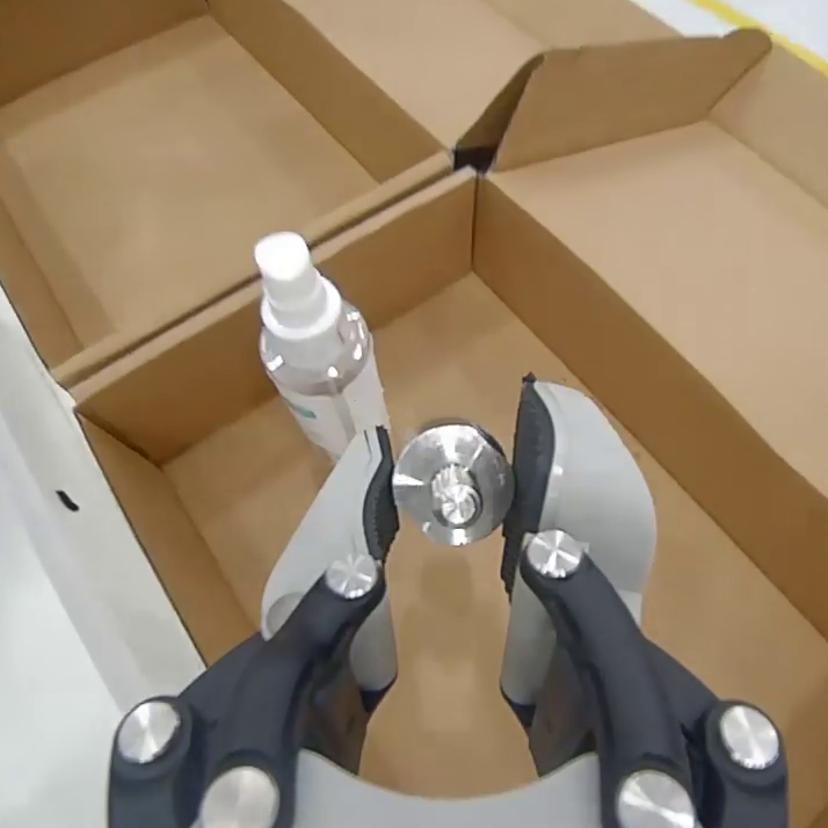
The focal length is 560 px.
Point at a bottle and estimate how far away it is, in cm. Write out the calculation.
Location: (313, 339)
Endpoints: (265, 368), (359, 312)
Span in the image = √((359 − 265)² + (368 − 312)²) = 109 px
Actual span ≈ 3.7 cm
Distance from the camera = focal length × actual span / span in the image = 560 × 3.7 / 109 = 19.0 cm
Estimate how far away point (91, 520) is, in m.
0.21
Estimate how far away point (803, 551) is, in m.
0.23
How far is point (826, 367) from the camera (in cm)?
24.8
